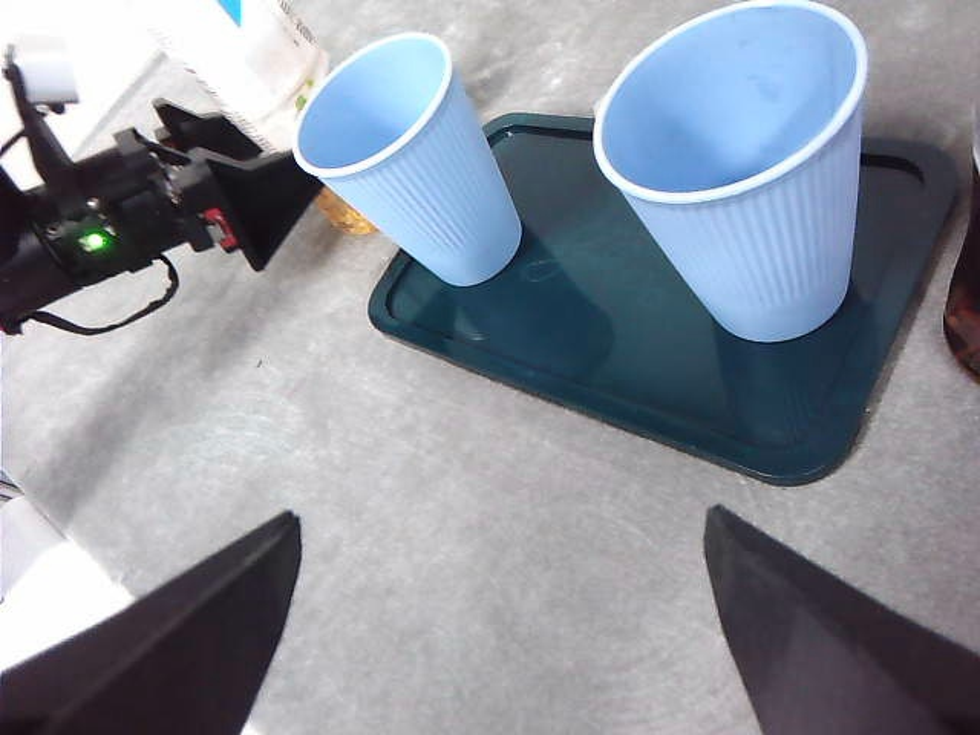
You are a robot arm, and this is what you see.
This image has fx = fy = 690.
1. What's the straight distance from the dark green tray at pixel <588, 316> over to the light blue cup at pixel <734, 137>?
10.5 cm
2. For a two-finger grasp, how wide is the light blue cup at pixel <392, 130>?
7.2 cm
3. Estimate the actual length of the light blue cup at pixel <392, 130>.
12.0 cm
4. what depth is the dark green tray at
33.9 cm
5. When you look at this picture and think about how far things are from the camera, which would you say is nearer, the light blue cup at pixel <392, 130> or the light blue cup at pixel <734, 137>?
the light blue cup at pixel <734, 137>
